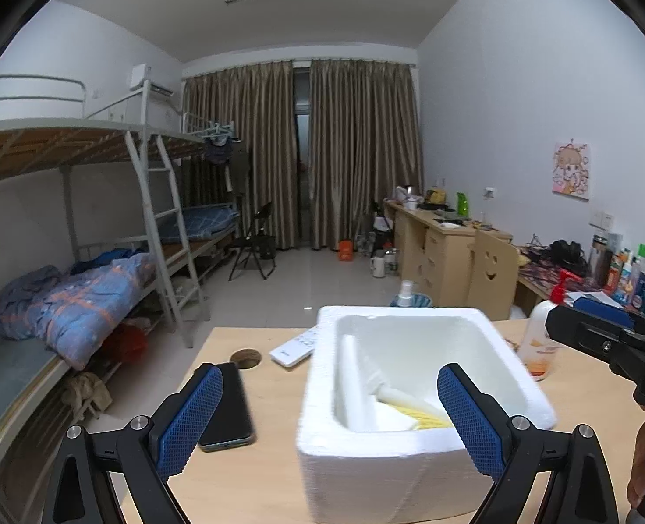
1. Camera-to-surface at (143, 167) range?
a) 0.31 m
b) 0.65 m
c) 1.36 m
c)
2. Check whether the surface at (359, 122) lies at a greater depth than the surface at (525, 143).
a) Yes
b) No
a)
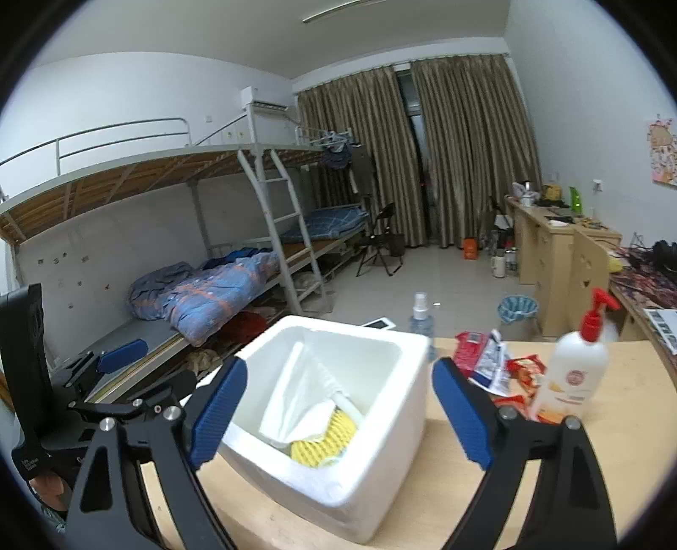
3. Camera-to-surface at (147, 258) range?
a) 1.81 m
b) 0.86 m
a)
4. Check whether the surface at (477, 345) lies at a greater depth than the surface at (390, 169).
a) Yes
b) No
b)
